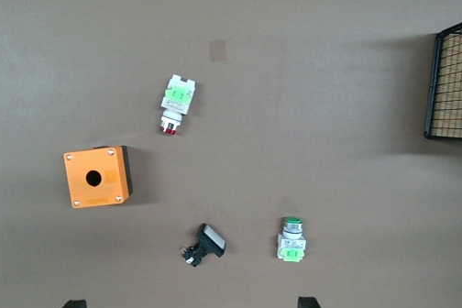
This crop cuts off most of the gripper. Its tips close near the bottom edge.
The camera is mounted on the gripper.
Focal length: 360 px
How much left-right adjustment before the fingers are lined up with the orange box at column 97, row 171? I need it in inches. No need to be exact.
Looks like 6 inches to the left.
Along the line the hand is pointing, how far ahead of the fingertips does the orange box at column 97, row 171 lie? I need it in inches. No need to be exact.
The orange box at column 97, row 171 is 13 inches ahead.
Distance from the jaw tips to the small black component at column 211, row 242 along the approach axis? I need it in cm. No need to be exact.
Roughly 36 centimetres ahead of the tips.
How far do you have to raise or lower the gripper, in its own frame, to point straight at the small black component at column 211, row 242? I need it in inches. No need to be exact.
The gripper should go 3 inches down.
